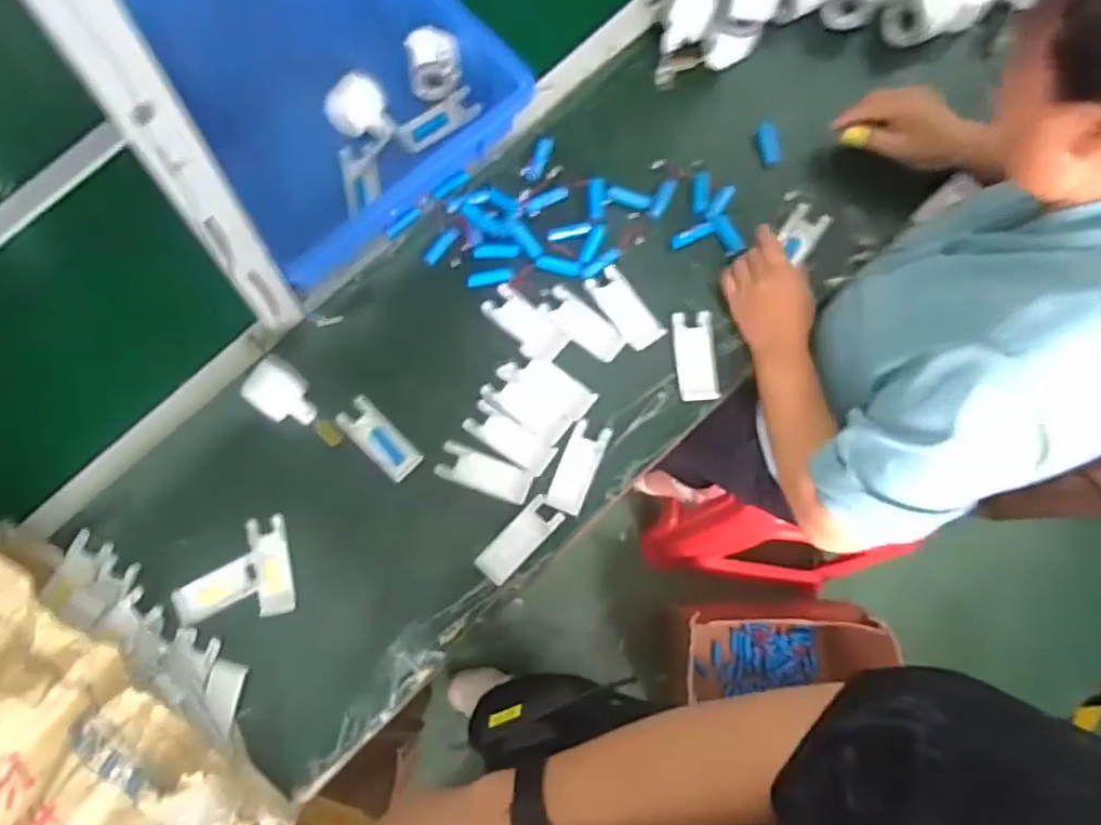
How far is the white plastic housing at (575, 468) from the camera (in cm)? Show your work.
Endpoints: (586, 420), (550, 507)
Physical size ~ 10.6 cm
Size in pixels = sqrt((586 - 550)**2 + (507 - 420)**2) = 94 px
Focal length ~ 690 px
Distance from the camera = focal length * physical size / size in pixels = 690 * 10.6 / 94 = 77.8 cm
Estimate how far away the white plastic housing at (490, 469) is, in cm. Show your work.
Endpoints: (436, 465), (526, 499)
Physical size ~ 10.8 cm
Size in pixels = sqrt((526 - 436)**2 + (499 - 465)**2) = 96 px
Distance from the camera = focal length * physical size / size in pixels = 690 * 10.8 / 96 = 77.6 cm
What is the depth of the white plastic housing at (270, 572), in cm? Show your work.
Endpoints: (255, 518), (270, 616)
Physical size ~ 11.2 cm
Size in pixels = sqrt((270 - 255)**2 + (616 - 518)**2) = 99 px
Distance from the camera = focal length * physical size / size in pixels = 690 * 11.2 / 99 = 78.1 cm
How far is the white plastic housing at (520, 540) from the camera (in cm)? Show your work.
Endpoints: (551, 507), (484, 576)
Physical size ~ 10.7 cm
Size in pixels = sqrt((551 - 484)**2 + (576 - 507)**2) = 96 px
Distance from the camera = focal length * physical size / size in pixels = 690 * 10.7 / 96 = 76.9 cm
